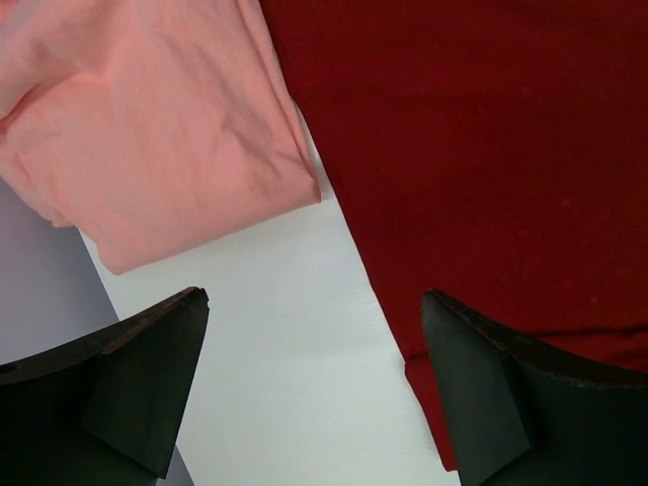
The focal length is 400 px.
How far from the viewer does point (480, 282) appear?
247 millimetres

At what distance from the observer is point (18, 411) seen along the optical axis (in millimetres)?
60

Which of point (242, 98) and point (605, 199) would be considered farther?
point (242, 98)

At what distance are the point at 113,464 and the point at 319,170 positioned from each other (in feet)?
0.685

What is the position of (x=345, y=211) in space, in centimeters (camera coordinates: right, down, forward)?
(1.3, -2.5, 26.5)

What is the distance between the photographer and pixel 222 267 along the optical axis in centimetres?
31.7

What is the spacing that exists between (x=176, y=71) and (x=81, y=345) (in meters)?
0.201

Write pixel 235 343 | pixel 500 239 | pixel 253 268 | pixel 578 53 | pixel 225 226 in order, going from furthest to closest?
1. pixel 235 343
2. pixel 253 268
3. pixel 225 226
4. pixel 500 239
5. pixel 578 53

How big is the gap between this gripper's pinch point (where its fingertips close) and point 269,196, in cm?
11.6

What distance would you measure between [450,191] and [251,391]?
236mm

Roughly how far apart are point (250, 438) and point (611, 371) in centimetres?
35.0

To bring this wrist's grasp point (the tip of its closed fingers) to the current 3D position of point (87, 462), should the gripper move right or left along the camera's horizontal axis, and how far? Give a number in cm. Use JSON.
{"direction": "left", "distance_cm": 4.1}

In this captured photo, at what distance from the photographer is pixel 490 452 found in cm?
8.6

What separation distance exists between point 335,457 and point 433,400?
0.114 m

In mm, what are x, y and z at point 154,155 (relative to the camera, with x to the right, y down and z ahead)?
(-114, -62, 261)

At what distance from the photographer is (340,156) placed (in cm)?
25.5

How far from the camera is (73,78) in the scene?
0.270m

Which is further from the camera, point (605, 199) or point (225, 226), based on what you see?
point (225, 226)

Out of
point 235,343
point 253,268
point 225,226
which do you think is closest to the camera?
point 225,226

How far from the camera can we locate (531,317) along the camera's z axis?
241 millimetres

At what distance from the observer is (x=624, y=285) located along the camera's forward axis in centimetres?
21.9

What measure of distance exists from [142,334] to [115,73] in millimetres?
230

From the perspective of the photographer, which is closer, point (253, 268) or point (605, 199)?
point (605, 199)

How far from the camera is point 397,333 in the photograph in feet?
0.907

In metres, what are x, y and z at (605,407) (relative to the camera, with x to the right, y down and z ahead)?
(0.036, 0.020, 0.050)

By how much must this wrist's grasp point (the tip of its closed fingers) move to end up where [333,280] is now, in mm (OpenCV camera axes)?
(11, 7, 136)

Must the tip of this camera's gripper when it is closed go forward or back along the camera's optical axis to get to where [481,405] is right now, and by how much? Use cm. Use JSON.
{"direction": "back", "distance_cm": 5.9}
